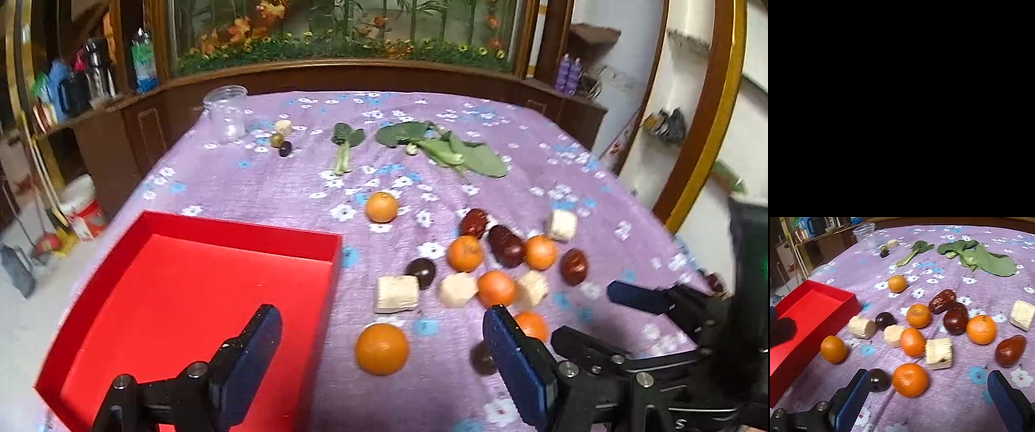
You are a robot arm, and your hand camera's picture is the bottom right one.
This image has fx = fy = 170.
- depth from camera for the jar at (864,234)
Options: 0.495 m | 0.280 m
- 0.495 m
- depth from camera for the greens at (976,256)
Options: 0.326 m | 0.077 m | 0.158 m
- 0.326 m
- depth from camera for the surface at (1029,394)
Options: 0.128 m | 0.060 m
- 0.128 m
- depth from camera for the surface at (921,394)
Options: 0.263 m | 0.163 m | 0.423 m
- 0.163 m
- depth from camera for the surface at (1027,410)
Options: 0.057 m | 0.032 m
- 0.057 m
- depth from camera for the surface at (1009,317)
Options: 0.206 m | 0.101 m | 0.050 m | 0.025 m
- 0.206 m
